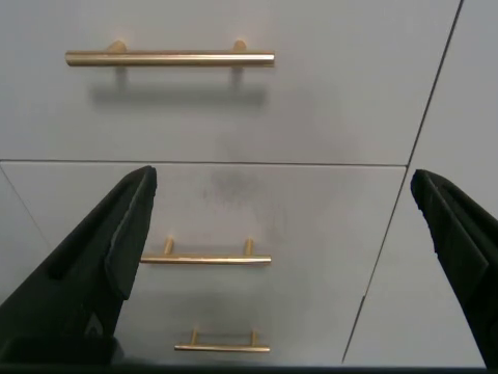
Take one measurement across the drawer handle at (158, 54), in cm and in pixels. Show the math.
Actual size ≈ 15.0 cm
Edges: (65, 54), (274, 54)
Apparent size = 274 - 65 = 209 px
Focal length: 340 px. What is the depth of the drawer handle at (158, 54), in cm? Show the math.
Depth = focal length × actual size / apparent size = 340 × 15.0 / 209 = 24.4 cm
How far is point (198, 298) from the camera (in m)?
0.539
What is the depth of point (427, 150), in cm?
35.3
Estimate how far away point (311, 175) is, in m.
0.368
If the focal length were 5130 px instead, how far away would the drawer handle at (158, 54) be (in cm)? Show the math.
Depth = focal length × actual size / apparent size = 5130 × 15.0 / 209 = 368.2 cm
